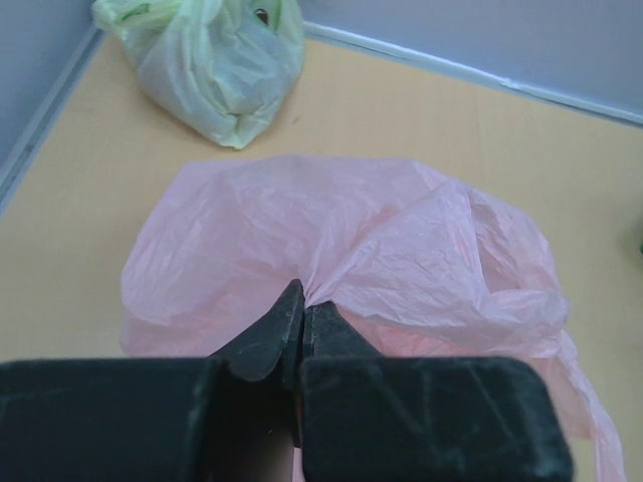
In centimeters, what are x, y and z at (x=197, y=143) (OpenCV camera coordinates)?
(-14.2, -11.6, 44.0)

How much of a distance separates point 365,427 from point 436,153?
0.517 meters

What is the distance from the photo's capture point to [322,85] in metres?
0.520

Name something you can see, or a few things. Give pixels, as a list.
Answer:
- plastic bag (392, 251)

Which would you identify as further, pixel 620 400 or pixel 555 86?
pixel 555 86

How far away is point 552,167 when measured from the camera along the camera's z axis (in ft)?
1.775

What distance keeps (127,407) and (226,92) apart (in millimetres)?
422

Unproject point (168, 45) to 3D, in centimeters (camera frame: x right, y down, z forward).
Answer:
(-15.6, -20.1, 38.9)

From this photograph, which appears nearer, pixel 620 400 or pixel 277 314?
pixel 277 314

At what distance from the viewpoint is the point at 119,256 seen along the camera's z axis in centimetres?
36.8

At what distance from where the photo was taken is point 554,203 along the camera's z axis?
51.2 centimetres

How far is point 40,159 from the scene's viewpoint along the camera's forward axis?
1.297 feet

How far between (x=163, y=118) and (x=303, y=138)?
162 mm

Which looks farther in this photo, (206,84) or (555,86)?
(555,86)

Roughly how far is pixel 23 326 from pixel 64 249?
2.93 inches

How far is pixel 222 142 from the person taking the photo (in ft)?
1.420

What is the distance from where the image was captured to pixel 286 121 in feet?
1.576

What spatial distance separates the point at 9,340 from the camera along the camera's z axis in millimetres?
321
